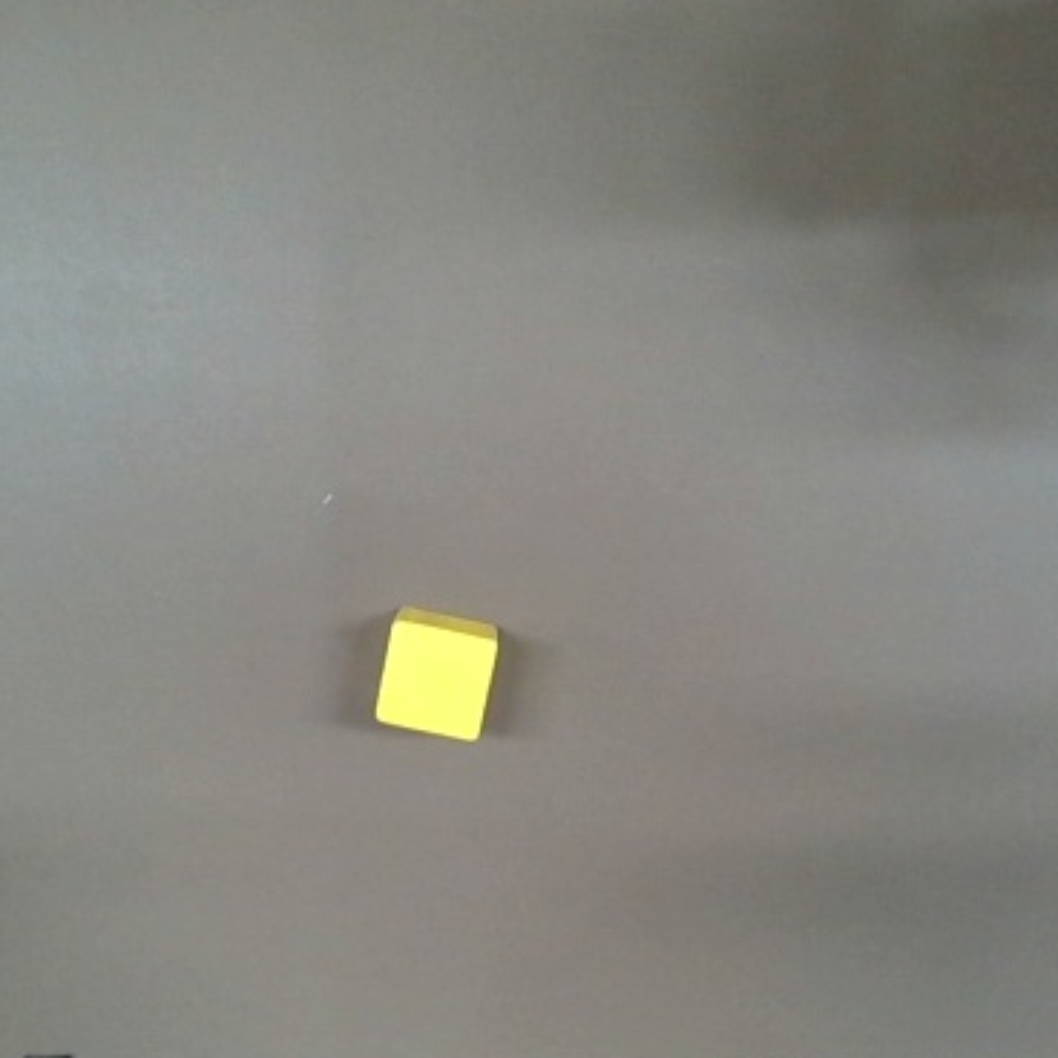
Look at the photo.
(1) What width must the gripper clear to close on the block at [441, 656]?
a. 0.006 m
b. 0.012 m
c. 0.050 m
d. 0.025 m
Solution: c
